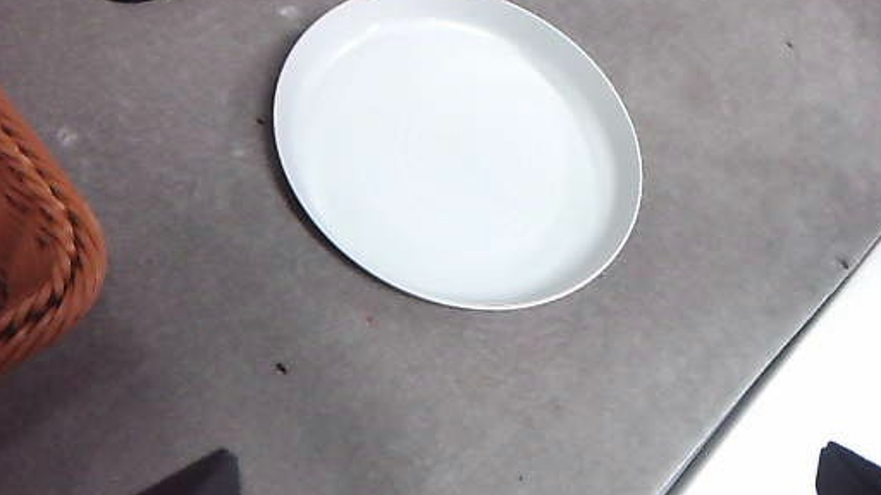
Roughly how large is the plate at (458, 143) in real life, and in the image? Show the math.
Physical span ≈ 18.7 cm
Opposite edges: (293, 49), (622, 246)
Apparent span = sqrt((622 - 293)^2 + (246 - 49)^2) = 383 px
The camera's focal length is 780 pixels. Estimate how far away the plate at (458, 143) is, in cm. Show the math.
Depth = focal length * physical span / apparent span = 780 * 18.7 / 383 = 38.1 cm
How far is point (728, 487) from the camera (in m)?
0.379
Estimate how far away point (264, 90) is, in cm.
37.9
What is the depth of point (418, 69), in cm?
40.9
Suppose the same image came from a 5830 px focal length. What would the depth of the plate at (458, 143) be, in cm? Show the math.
Depth = focal length * physical span / apparent span = 5830 * 18.7 / 383 = 284.7 cm
